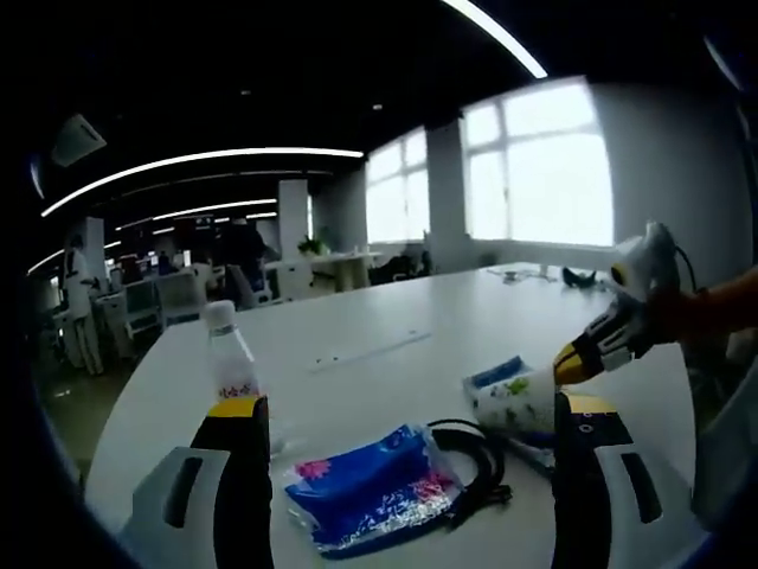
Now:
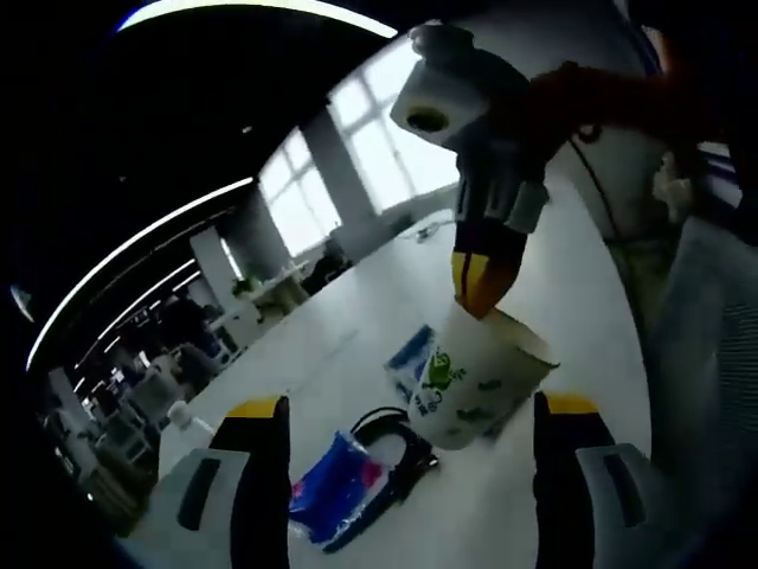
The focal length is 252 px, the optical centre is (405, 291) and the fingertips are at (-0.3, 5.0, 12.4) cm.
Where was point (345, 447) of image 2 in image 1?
[421, 444]
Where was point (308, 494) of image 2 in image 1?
[336, 482]
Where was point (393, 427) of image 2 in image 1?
[467, 446]
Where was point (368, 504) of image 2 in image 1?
[417, 519]
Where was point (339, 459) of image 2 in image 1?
[408, 457]
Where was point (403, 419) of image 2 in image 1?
[477, 440]
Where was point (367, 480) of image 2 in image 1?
[427, 492]
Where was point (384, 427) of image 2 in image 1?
[456, 442]
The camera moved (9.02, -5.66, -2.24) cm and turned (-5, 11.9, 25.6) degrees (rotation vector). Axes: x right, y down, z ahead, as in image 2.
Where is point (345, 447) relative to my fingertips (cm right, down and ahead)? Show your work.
In image 1: (421, 444)
Lens distortion: too large to triangulate
Depth ≈ 21.8 cm
Right of the camera ≈ -6.2 cm
Down from the camera ≈ 16.0 cm
From the fingertips = (right, down, depth) - fingertips = (-6.2, 16.0, 21.8) - (-0.3, 5.0, 12.4) = (-5.9, 11.0, 9.4) cm
Between the fingers? no
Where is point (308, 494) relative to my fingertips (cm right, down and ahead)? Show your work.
In image 1: (336, 482)
Lens distortion: too large to triangulate
Depth ≈ 18.8 cm
Right of the camera ≈ -10.3 cm
Down from the camera ≈ 21.7 cm
From the fingertips = (right, down, depth) - fingertips = (-10.3, 21.7, 18.8) - (-0.3, 5.0, 12.4) = (-10.0, 16.7, 6.4) cm
Between the fingers? no
